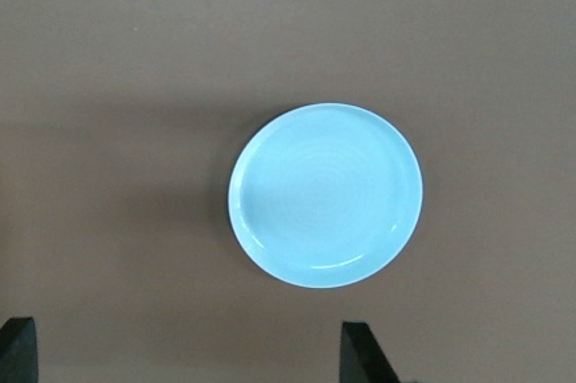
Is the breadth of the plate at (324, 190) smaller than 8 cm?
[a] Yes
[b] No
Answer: b
